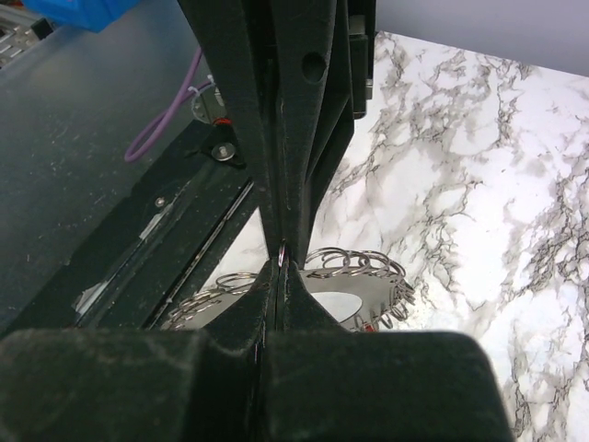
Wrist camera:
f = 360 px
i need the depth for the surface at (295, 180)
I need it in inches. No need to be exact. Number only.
5
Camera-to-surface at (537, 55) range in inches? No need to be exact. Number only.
21
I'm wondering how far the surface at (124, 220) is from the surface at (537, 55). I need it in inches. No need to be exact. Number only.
24
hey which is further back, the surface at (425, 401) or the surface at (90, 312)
surface at (90, 312)
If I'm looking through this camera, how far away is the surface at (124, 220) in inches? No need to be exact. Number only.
17
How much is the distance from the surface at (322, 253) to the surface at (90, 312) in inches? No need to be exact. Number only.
10
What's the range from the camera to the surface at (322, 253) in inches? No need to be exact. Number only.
15
